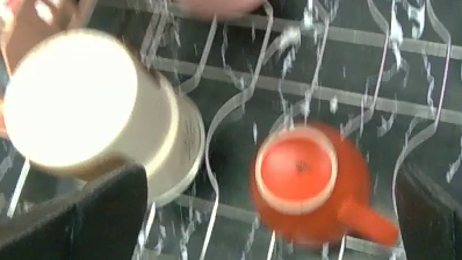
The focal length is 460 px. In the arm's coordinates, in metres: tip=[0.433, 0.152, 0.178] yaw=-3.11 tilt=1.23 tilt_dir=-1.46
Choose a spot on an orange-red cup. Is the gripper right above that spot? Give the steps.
Orange-red cup: at (307, 183)
Going straight down, the gripper lands at: (302, 200)
Error right in the image ≈ 0.002 m
Error up in the image ≈ 0.008 m
Image right, in the arm's axes = (cos(yaw), sin(yaw)) = (cos(-3.11), sin(-3.11)) = (-1.000, -0.032)
Image up, in the arm's axes = (-sin(yaw), cos(yaw)) = (0.032, -1.000)
Move = error right * image right + error up * image up = 0.002 * (-1.000, -0.032) + 0.008 * (0.032, -1.000) = (-0.002, -0.008) m
Target = tip + move = (0.433, 0.152) + (-0.002, -0.008) = (0.431, 0.144) m
Length of the move = sqrt((-0.002)^2 + (-0.008)^2) = 0.008 m
Lined up (within 0.02 m)? 0.008 < 0.02, so yes
